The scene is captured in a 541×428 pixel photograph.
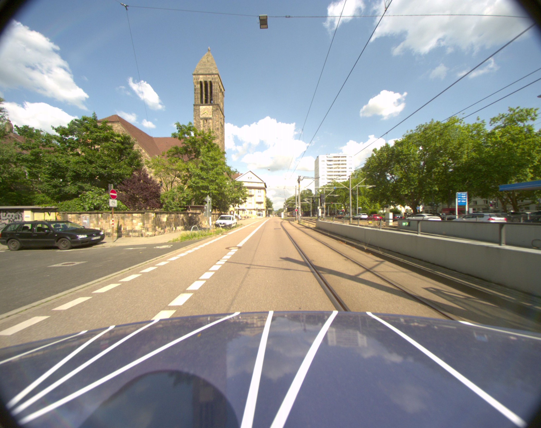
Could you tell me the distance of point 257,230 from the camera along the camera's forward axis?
64.0ft

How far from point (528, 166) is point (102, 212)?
6635 centimetres

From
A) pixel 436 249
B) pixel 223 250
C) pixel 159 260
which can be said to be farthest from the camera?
pixel 223 250

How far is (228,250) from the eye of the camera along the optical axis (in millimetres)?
9086

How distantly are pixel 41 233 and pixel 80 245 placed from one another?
2.30 metres

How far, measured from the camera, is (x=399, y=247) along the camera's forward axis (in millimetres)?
6155

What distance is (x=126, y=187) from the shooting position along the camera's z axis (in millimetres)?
18190

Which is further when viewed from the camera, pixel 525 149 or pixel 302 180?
pixel 525 149

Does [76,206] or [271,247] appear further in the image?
[76,206]

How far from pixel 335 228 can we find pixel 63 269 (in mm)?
12966

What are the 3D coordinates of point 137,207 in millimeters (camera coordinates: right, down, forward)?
(-13410, -877, 19063)

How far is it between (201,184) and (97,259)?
8.74 m

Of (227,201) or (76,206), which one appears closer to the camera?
(76,206)

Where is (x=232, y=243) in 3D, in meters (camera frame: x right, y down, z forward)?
(-2.34, 1.61, 11.37)

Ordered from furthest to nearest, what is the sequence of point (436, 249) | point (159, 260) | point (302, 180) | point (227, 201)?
1. point (227, 201)
2. point (302, 180)
3. point (159, 260)
4. point (436, 249)

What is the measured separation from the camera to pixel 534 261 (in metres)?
8.14

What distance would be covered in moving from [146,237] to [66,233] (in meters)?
4.00

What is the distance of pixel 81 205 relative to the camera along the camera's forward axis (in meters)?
14.0

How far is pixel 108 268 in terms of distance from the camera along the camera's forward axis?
6.50 metres

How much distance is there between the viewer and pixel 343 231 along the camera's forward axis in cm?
1114

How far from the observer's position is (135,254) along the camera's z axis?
28.8ft

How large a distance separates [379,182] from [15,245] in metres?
51.6

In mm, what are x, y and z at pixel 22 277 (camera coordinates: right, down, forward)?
(-7518, 1851, 5739)
